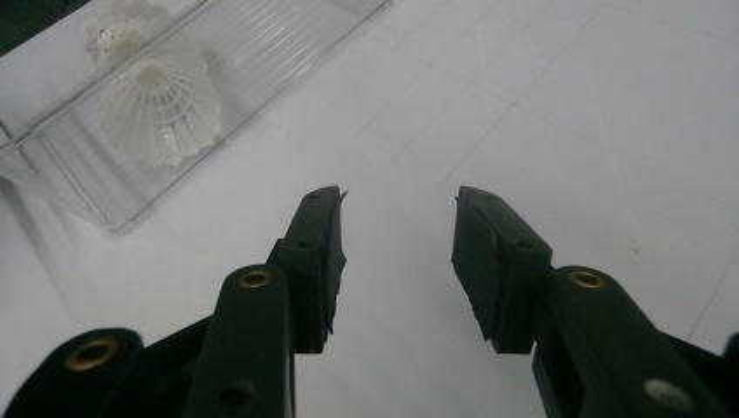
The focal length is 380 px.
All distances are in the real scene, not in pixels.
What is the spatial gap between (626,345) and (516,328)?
24 mm

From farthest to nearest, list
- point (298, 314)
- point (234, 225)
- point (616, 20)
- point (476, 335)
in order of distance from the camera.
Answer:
point (616, 20)
point (234, 225)
point (476, 335)
point (298, 314)

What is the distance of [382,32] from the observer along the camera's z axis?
26.6cm

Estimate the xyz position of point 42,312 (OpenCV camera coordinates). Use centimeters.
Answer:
(-17.9, 5.7, 20.7)

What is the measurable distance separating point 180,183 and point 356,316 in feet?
0.458

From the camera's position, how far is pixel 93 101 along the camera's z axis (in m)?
0.286

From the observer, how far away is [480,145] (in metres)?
0.207

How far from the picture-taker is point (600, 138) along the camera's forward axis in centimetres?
19.6

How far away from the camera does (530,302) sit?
75 millimetres

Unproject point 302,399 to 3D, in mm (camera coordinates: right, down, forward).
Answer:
(-29, 82, 162)

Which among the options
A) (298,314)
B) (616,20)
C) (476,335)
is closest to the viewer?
(298,314)

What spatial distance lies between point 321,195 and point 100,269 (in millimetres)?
182

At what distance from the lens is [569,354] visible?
58 mm

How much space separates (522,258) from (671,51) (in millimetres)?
224

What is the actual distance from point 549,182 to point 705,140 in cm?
7.8

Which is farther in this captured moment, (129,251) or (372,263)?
(129,251)

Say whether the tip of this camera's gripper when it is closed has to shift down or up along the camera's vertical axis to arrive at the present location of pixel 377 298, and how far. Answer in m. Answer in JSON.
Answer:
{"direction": "down", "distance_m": 0.036}

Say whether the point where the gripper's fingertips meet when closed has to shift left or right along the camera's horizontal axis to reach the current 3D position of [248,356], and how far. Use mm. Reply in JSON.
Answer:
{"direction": "left", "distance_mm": 26}

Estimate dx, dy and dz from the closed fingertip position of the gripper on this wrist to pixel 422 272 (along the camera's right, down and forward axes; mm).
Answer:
(17, 24, 67)

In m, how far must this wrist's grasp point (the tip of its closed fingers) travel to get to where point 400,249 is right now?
0.075

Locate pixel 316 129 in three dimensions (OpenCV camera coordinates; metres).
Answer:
(-0.032, -0.049, 0.233)

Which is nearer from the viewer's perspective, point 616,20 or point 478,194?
point 478,194

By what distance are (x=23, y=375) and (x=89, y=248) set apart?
0.227 feet

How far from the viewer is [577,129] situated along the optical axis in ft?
0.659

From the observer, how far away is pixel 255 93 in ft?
0.842

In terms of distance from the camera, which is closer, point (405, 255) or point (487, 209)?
point (487, 209)

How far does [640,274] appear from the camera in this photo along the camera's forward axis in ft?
0.531
